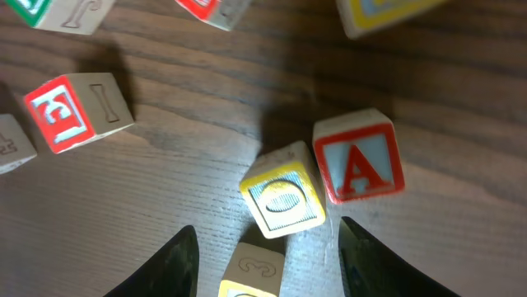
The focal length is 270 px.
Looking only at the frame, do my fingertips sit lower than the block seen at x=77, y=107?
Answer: yes
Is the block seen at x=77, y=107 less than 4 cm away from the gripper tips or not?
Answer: no
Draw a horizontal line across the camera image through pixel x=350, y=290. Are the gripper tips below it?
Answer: no
